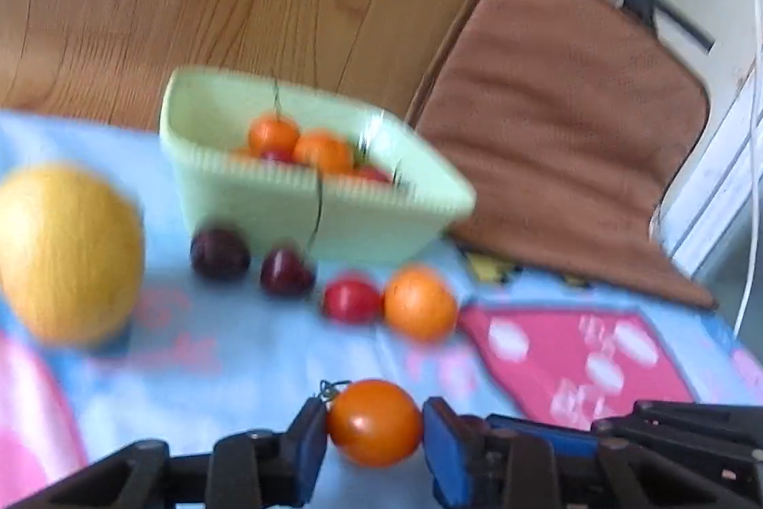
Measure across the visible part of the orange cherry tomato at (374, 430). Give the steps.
Actual span ≈ 2.8 cm
Endpoints: (374, 379), (374, 467)
Span in the image = 467 − 379 = 88 px
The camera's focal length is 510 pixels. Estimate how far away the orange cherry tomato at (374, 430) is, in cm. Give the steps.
Distance from the camera = focal length × actual span ÷ span in the image = 510 × 2.8 ÷ 88 = 16.2 cm
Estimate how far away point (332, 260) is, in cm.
26.8
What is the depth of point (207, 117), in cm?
32.7
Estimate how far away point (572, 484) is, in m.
0.092
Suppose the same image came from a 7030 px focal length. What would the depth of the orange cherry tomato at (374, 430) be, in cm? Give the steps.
Distance from the camera = focal length × actual span ÷ span in the image = 7030 × 2.8 ÷ 88 = 223.7 cm
